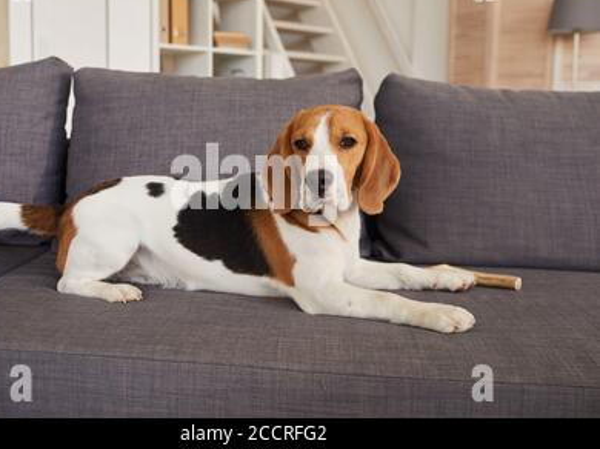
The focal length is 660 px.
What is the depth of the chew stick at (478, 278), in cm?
166.2
